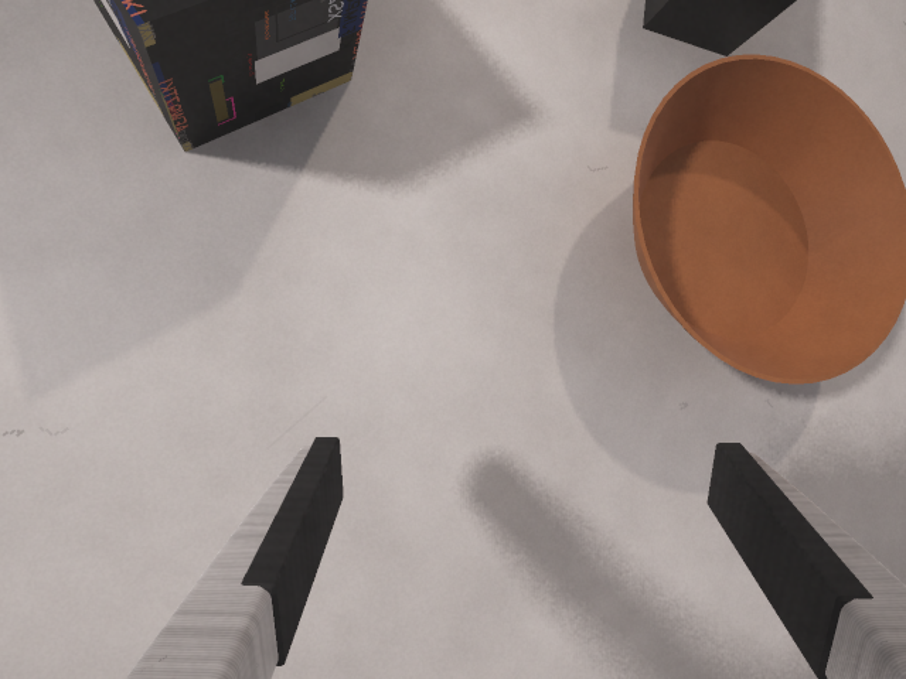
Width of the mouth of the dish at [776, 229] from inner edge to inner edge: 99 mm
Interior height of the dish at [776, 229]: 25 mm
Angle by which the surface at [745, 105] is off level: 58°
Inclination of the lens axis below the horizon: 73°
